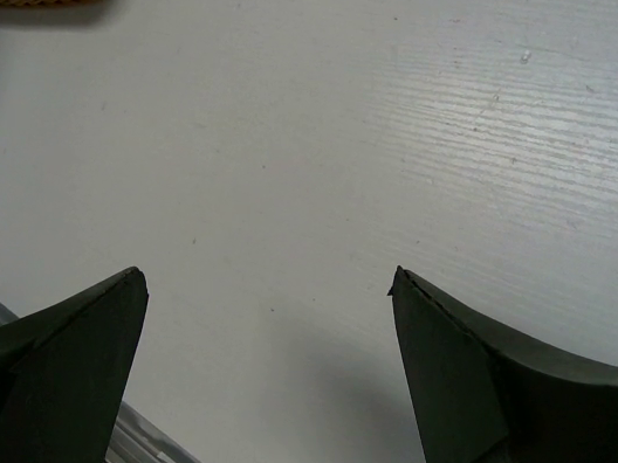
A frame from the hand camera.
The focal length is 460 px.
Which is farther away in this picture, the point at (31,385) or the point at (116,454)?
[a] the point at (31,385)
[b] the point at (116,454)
b
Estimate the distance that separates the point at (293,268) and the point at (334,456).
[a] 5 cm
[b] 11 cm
b
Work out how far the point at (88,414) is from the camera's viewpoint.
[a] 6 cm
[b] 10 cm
b
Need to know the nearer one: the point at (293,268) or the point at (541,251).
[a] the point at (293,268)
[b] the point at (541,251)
b
